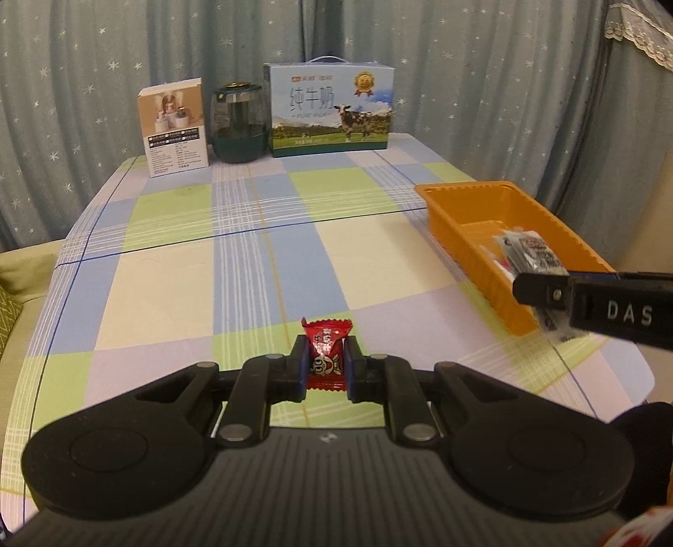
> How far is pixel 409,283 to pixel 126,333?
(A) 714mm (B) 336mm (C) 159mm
B
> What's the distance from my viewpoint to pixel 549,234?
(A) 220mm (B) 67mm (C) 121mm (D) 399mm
D
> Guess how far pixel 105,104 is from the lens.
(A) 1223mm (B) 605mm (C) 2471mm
B
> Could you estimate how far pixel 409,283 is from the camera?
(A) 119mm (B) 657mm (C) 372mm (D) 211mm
C
